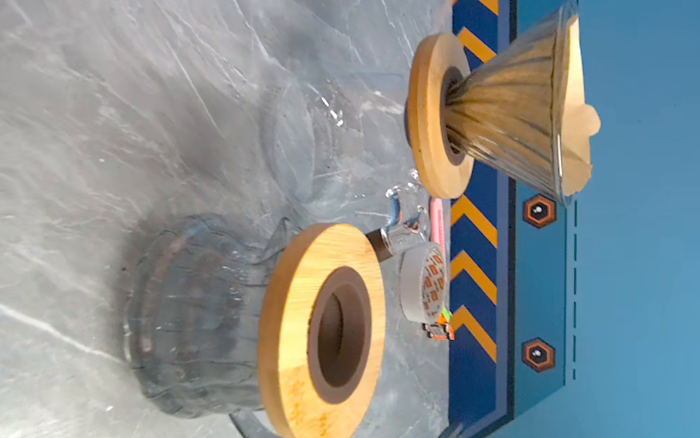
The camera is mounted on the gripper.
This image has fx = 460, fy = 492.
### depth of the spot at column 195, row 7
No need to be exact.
0.28 m

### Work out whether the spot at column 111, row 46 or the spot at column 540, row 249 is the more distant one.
the spot at column 540, row 249

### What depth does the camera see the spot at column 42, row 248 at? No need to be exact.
0.19 m

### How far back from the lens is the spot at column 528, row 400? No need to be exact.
0.75 m

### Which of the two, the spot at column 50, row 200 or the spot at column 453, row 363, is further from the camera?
the spot at column 453, row 363

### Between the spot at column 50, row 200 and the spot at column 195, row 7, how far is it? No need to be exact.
0.15 m

